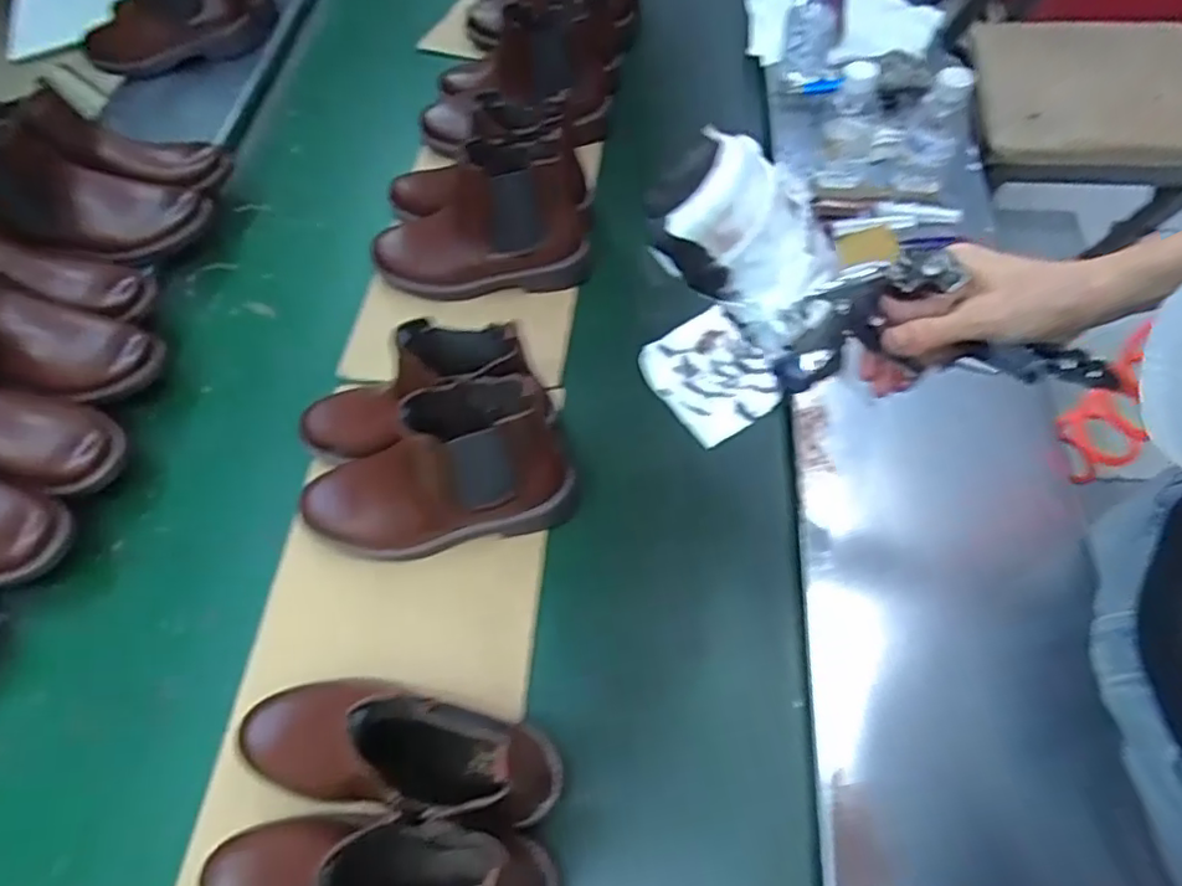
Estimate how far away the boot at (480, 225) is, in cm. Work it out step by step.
Endpoints: (372, 243), (589, 224)
Real size ≈ 23.8 cm
Apparent size = √((589 - 372)² + (243 - 224)²) = 218 px
Focal length ≈ 710 px
Depth = focal length × real size / apparent size = 710 × 23.8 / 218 = 77.5 cm
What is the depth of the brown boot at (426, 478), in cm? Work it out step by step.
Endpoints: (299, 500), (565, 441)
Real size ≈ 23.5 cm
Apparent size = √((565 - 299)² + (500 - 441)²) = 272 px
Depth = focal length × real size / apparent size = 710 × 23.5 / 272 = 61.3 cm
